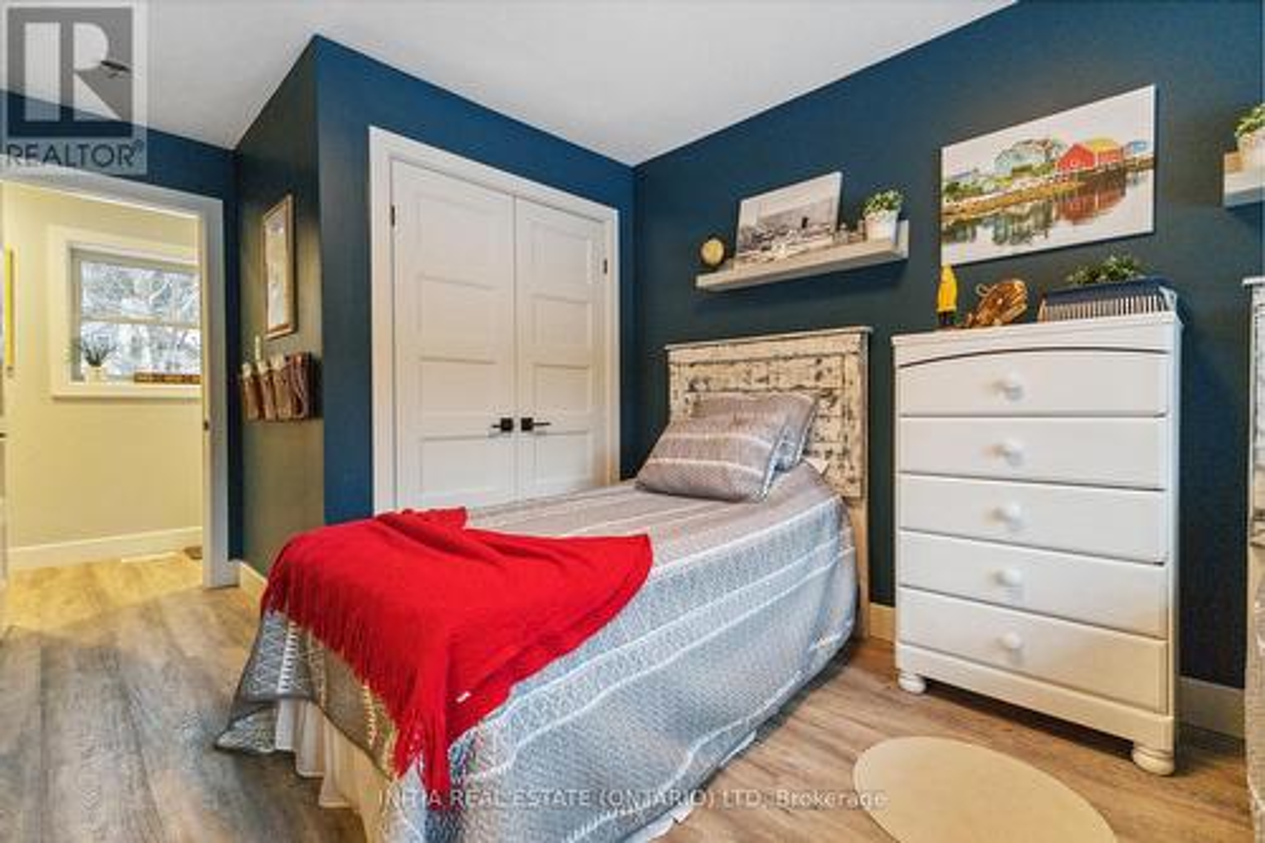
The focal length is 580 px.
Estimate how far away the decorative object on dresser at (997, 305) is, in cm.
202.7
